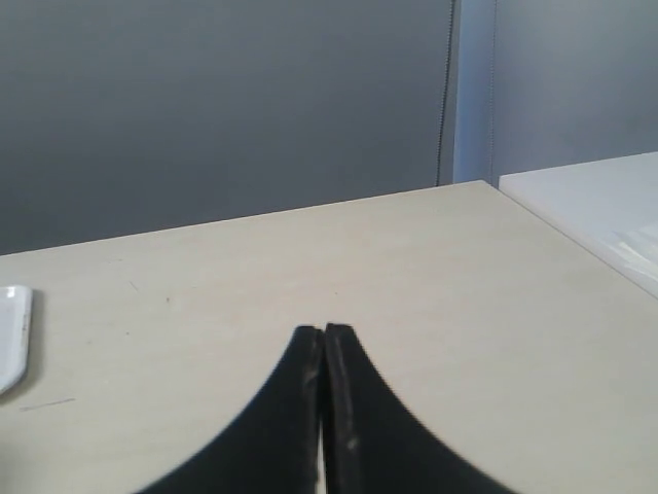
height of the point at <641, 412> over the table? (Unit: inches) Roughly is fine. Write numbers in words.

Zero inches

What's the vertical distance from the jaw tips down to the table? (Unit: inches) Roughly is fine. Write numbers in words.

Eight inches

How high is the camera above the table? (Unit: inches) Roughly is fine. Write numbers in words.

Eleven inches

